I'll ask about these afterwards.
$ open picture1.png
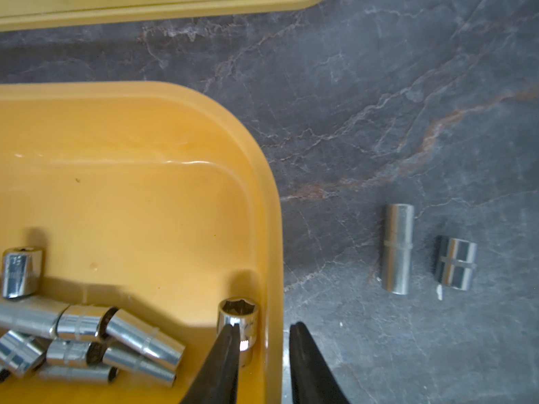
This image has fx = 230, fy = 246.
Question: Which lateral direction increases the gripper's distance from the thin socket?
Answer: left

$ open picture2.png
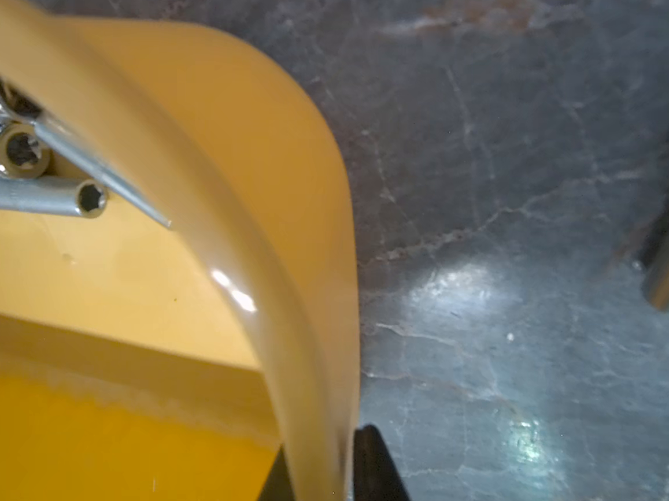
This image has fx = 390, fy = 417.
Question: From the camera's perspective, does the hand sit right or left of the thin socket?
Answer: right

